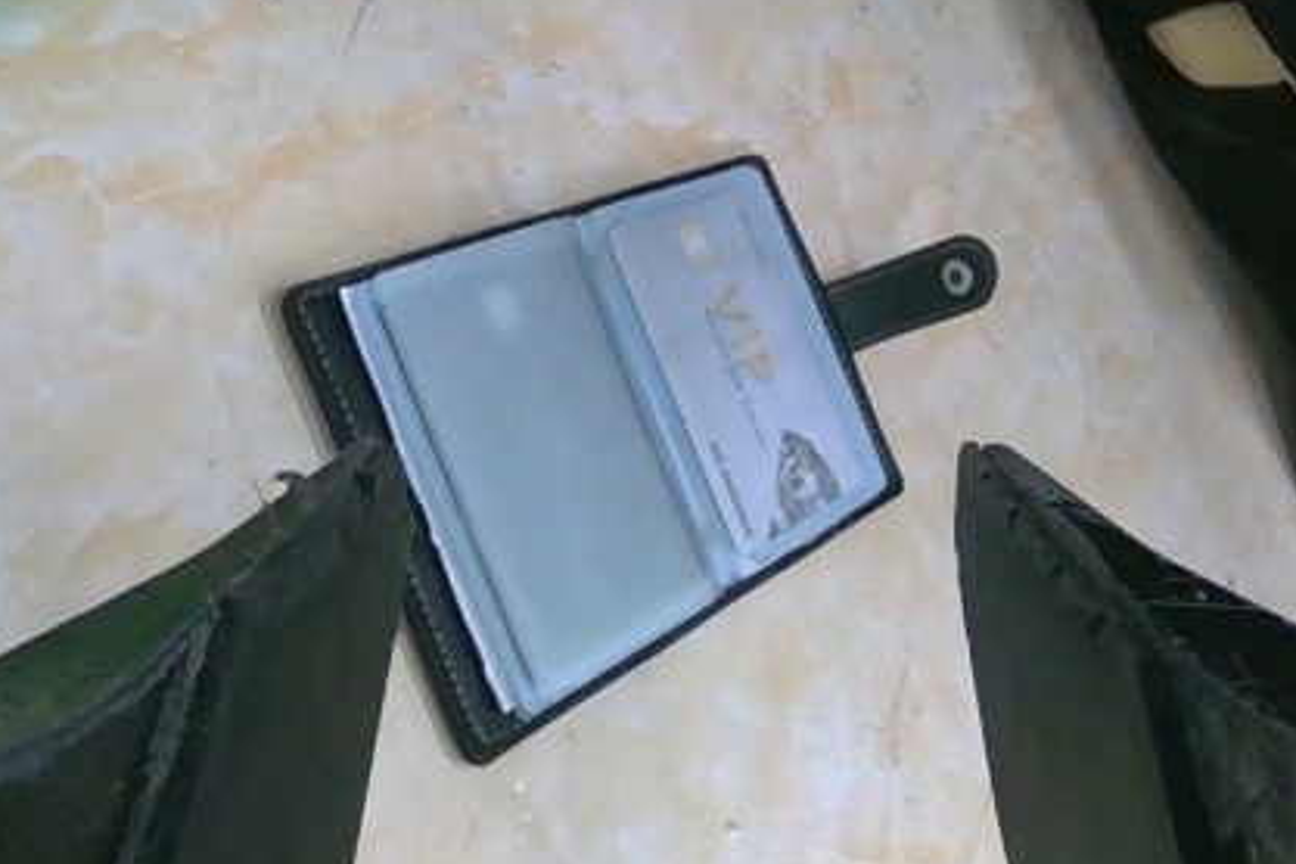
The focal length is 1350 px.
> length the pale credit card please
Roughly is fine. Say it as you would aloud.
Three inches
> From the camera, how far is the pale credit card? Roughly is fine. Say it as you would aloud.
Thirteen inches
